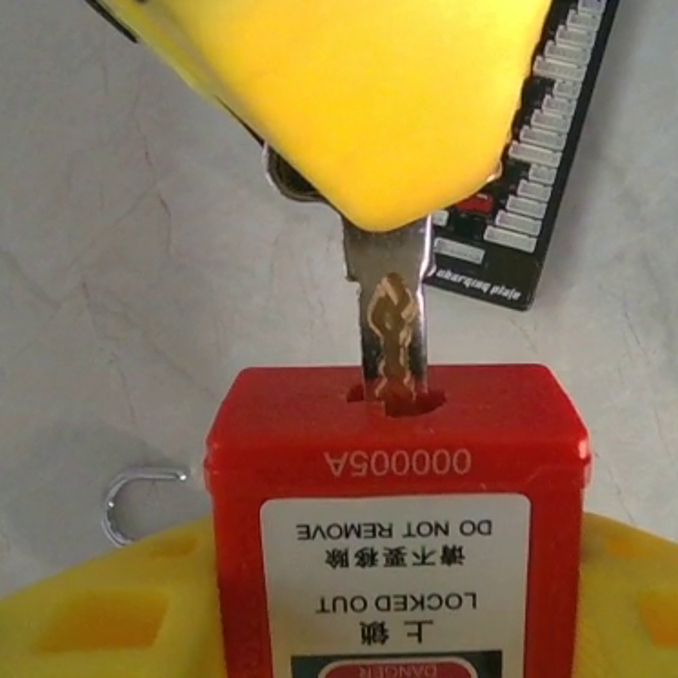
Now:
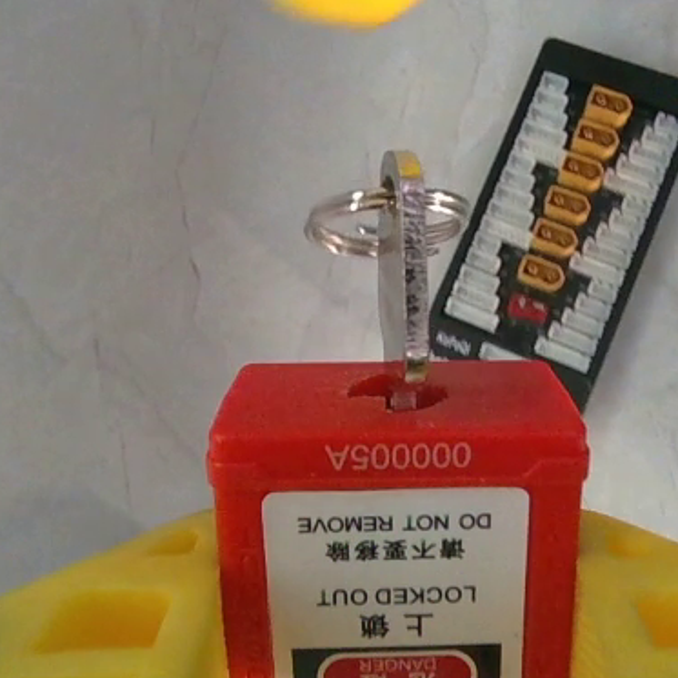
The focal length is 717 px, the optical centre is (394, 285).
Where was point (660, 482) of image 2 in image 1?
[615, 347]
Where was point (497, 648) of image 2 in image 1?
moved
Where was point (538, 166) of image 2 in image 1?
hidden
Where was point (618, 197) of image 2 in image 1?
[549, 82]
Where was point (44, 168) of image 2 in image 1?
[9, 127]
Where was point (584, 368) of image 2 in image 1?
[531, 248]
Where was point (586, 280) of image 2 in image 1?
[526, 166]
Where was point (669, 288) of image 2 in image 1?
[609, 164]
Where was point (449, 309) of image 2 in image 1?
hidden
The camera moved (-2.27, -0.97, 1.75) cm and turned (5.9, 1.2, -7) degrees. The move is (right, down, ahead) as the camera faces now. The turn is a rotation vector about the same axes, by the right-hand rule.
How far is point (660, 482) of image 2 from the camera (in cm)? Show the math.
Same point in image 1: (615, 347)
Lens distortion: small
With the camera's turn undone = (615, 347) rotated by (-5.9, -1.2, 7) degrees = (588, 448)
Parallax in x = 588 - 660 = -72 px
Pixels from centre = 588 - 394 = 194 px
Depth = (focal length * move right - pixels from centre * move ahead) / parallax = (717 * (-2.27) - 194 * 1.75) / (-72) = (-1627.59 - 339.5) / (-72) = -1967.09 / (-72) = 27.3 cm
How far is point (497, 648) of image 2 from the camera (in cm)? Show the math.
Same point in image 1: it moved, so can't triangulate
Estimated depth: about 7.5 cm
